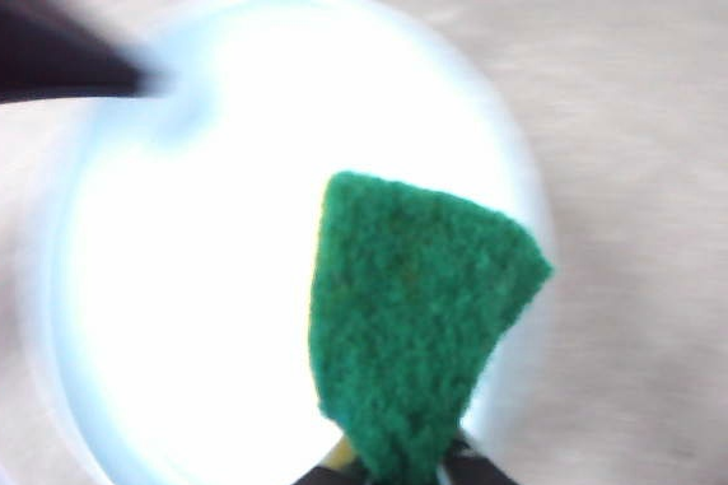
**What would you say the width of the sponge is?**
33 mm

